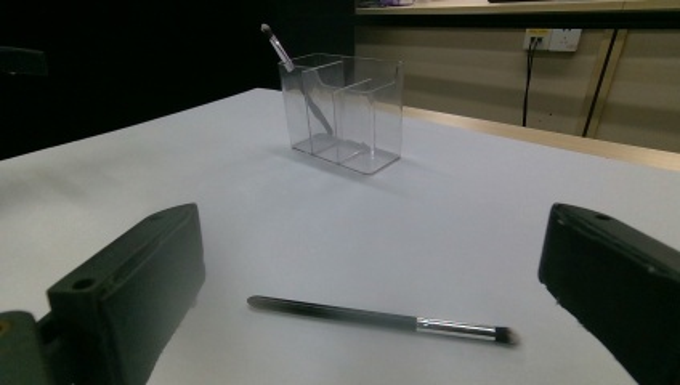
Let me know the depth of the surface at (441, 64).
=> I'd say 1520 millimeters.
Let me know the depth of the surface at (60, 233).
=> I'd say 301 millimeters.
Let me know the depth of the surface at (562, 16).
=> I'd say 1147 millimeters.
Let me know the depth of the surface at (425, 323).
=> I'd say 191 millimeters.
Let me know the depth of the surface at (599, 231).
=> I'd say 68 millimeters.
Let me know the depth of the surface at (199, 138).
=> I'd say 479 millimeters.
